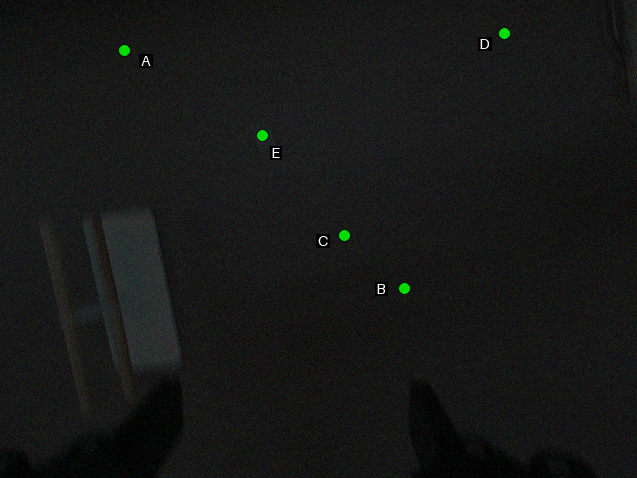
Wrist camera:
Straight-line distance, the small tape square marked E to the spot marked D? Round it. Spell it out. Fourteen inches
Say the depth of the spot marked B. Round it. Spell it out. Twenty-two inches
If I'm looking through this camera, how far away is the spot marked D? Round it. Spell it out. Twenty-one inches
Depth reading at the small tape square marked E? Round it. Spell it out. Twenty-two inches
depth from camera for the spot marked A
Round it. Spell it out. Twenty-one inches
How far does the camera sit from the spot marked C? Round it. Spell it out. Twenty-two inches
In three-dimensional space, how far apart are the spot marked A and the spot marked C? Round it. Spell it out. Sixteen inches
